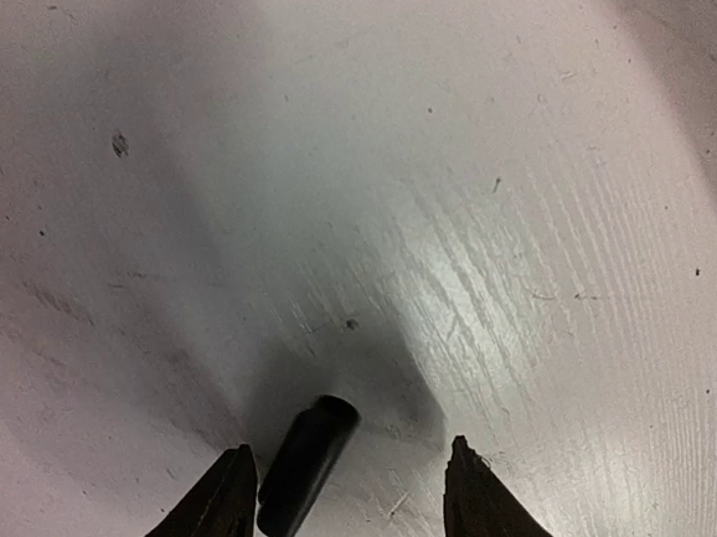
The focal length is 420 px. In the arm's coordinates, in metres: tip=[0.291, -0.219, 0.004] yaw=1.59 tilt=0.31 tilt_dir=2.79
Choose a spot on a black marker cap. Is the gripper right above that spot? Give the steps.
Black marker cap: pixel (307, 469)
Going straight down, the gripper lands at: (354, 461)
Error right in the picture ≈ -0.012 m
Error up in the picture ≈ 0.002 m
Picture right, in the arm's axes = (cos(yaw), sin(yaw)) = (cos(1.59), sin(1.59)) = (-0.019, 1.000)
Picture up, in the arm's axes = (-sin(yaw), cos(yaw)) = (-1.000, -0.019)
Move = error right × picture right + error up × picture up = -0.012 × (-0.019, 1.000) + 0.002 × (-1.000, -0.019) = (-0.002, -0.012) m
Goal = tip + move = (0.291, -0.219) + (-0.002, -0.012) = (0.289, -0.231) m
Distance to move = √((-0.002)² + (-0.012)²) = 0.012 m
Lined up (within 0.02 m)? 0.012 < 0.02, so yes
